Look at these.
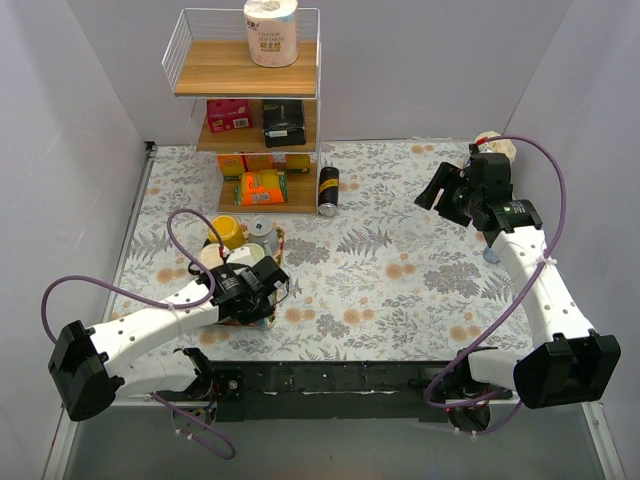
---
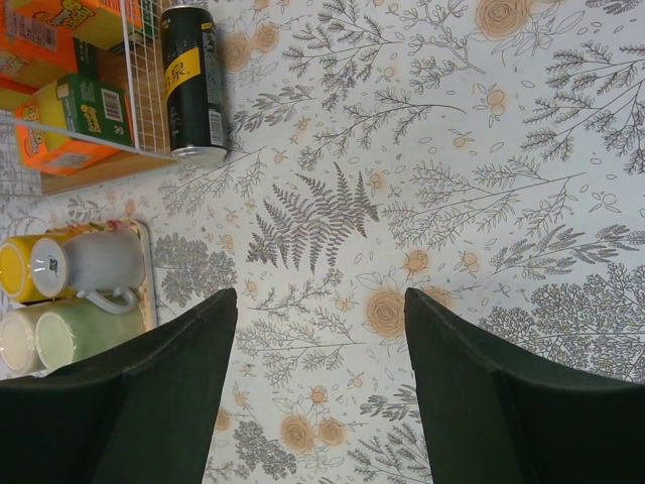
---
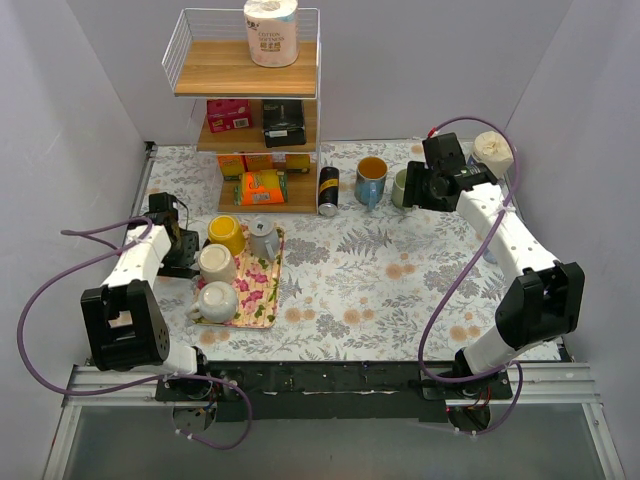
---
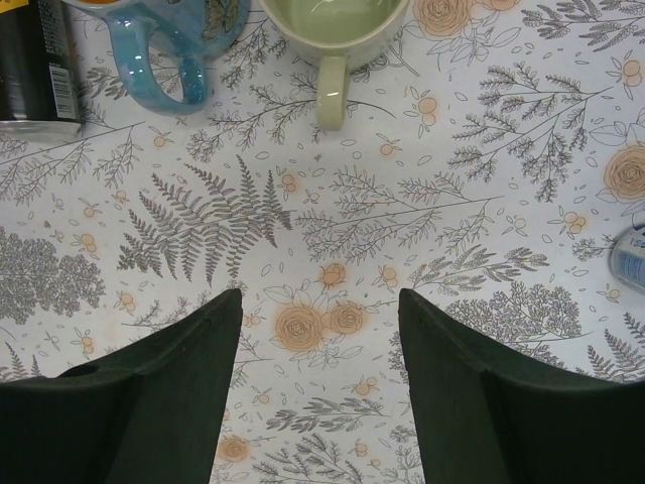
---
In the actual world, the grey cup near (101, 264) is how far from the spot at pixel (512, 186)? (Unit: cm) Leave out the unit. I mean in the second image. 43.5
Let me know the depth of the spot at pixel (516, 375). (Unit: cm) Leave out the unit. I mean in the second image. 7.1
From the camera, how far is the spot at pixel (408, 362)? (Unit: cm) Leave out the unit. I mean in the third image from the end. 36.0
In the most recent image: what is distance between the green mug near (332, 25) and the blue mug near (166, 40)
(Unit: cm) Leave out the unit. 11.5
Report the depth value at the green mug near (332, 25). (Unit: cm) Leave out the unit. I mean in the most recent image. 27.9
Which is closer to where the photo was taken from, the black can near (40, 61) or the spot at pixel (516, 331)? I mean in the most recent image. black can near (40, 61)
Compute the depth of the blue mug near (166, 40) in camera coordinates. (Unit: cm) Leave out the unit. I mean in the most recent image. 23.0
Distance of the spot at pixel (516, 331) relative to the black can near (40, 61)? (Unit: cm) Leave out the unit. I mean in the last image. 40.0
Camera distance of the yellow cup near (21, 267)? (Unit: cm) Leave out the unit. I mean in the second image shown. 47.1
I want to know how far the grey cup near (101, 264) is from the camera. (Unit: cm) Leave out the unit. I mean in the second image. 45.3
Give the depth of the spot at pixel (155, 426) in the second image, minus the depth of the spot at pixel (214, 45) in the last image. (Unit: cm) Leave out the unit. -18.5
